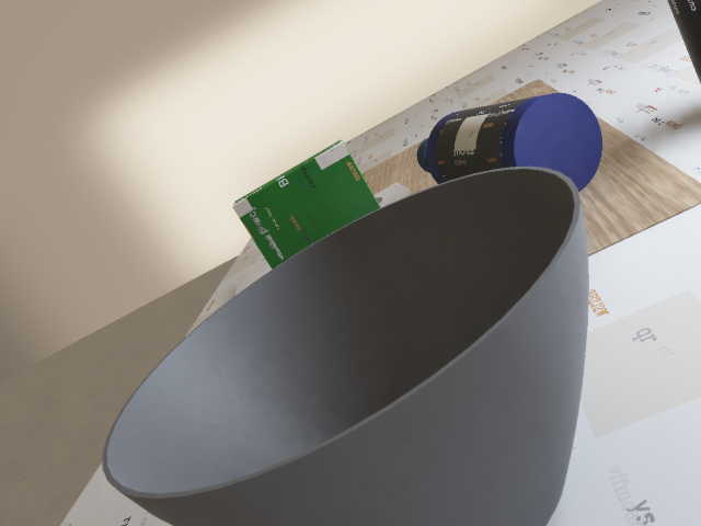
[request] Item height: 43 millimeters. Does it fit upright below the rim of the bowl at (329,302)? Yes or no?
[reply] yes
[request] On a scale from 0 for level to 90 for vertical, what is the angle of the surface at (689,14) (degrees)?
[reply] 90 deg
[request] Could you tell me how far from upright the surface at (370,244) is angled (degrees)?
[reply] 17 deg
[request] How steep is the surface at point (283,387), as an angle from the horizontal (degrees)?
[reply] 64 deg
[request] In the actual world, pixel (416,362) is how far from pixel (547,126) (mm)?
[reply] 199 millimeters
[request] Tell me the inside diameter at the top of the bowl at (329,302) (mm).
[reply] 164 millimeters
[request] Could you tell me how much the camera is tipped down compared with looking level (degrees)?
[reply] 16 deg
